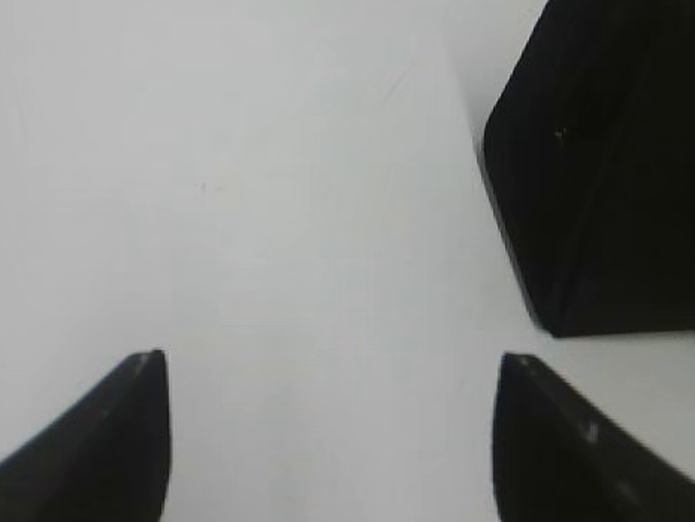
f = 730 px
point column 265, row 289-point column 434, row 78 closer to camera ... Point column 265, row 289
d(point column 365, row 157, point column 434, row 78) ... 11 cm
measured depth of point column 365, row 157 ... 49 cm
point column 386, row 320 camera range ... 41 cm
point column 615, row 228 depth value ... 36 cm
point column 635, row 295 camera range ... 39 cm
estimated 3D distance, point column 615, row 228 to point column 265, row 289 ... 19 cm
